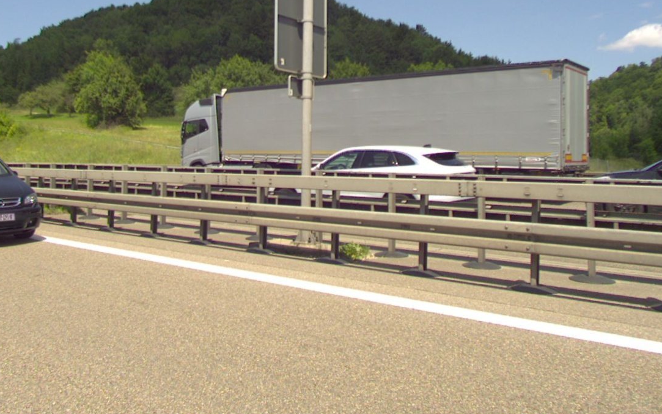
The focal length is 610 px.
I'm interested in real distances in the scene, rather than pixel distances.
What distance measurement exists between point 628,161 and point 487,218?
1006 centimetres

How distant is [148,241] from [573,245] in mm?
6623

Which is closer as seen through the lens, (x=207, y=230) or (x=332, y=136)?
(x=207, y=230)

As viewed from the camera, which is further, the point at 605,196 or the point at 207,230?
the point at 207,230

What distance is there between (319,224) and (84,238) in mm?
4631

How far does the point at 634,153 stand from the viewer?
16615 millimetres

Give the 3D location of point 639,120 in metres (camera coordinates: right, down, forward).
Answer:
(7.89, -2.22, 16.49)

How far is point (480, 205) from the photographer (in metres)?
8.92

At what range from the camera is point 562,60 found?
684 inches

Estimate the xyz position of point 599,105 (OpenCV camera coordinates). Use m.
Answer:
(7.15, -2.68, 16.98)

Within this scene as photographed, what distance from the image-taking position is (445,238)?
709cm

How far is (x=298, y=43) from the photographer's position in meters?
9.21

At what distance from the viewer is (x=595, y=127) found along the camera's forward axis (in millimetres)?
17111

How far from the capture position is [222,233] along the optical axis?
1157cm

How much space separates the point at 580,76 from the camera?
676 inches

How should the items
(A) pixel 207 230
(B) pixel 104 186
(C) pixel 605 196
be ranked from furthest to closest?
1. (B) pixel 104 186
2. (A) pixel 207 230
3. (C) pixel 605 196

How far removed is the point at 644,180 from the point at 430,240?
8.38ft

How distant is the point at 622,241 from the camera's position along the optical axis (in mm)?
6140

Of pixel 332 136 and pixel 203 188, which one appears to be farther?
pixel 332 136

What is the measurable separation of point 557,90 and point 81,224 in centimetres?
1311

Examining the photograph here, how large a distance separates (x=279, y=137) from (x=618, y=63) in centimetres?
1180

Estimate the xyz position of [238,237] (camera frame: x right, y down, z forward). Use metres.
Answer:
(-1.71, 0.54, 11.12)

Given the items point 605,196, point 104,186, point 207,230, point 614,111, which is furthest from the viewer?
point 614,111
